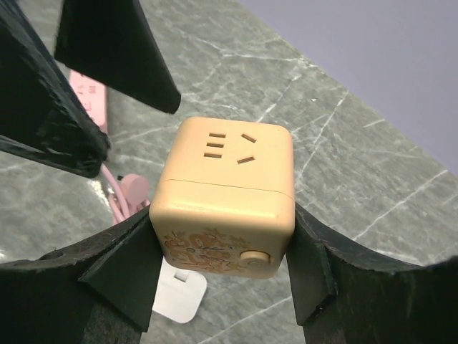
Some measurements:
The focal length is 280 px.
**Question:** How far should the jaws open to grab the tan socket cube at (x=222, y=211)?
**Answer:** 0.055 meters

